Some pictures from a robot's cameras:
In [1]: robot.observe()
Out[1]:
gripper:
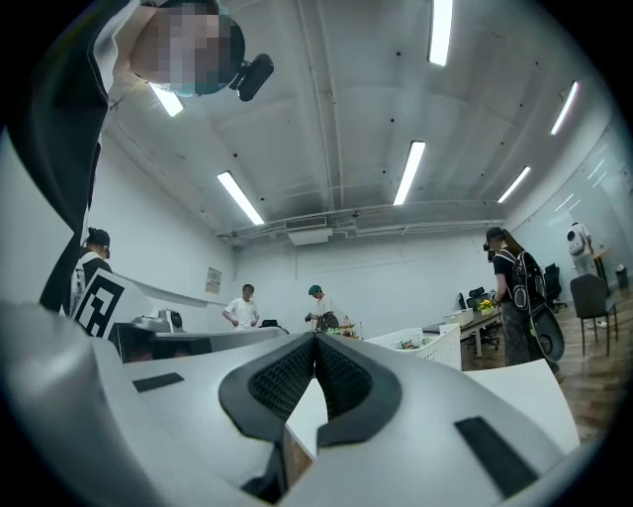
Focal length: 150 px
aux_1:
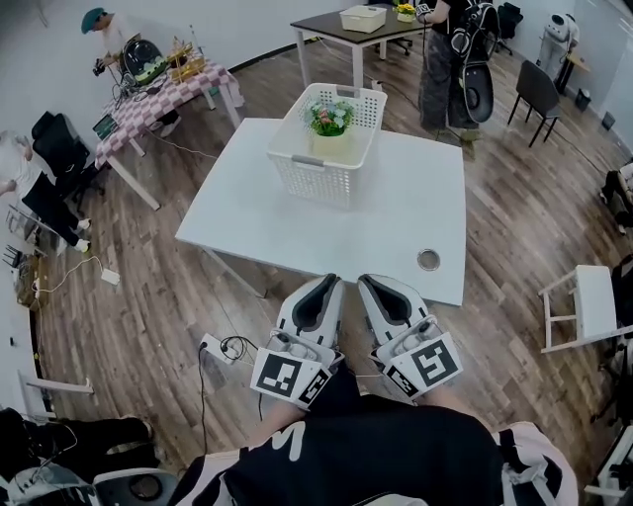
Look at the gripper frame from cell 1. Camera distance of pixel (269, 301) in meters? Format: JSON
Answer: {"value_m": 3.33}
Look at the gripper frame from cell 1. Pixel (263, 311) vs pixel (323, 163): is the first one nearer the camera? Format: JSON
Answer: {"value": false}
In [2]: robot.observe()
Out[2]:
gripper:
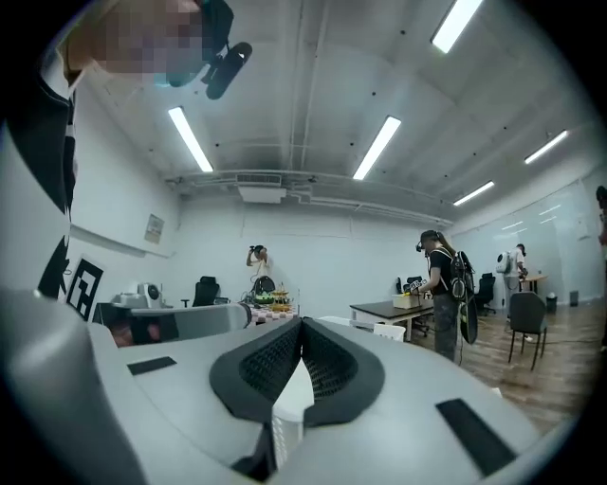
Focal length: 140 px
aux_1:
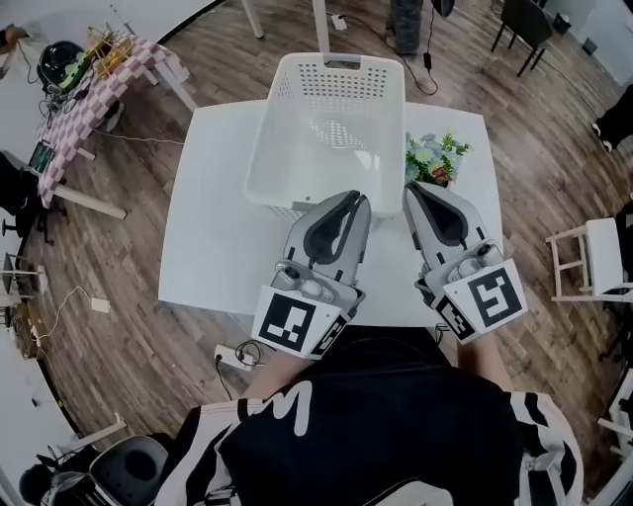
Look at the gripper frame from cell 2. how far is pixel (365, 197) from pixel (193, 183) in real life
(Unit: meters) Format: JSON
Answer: {"value_m": 4.07}
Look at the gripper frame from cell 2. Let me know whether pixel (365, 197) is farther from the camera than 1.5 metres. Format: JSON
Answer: {"value": true}
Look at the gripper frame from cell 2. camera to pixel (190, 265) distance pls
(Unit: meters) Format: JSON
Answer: {"value_m": 2.71}
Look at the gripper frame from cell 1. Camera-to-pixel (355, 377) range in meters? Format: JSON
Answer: {"value_m": 0.08}
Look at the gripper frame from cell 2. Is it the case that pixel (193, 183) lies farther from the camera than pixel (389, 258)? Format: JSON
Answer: {"value": false}
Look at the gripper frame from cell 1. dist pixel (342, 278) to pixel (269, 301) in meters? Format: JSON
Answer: {"value_m": 1.78}
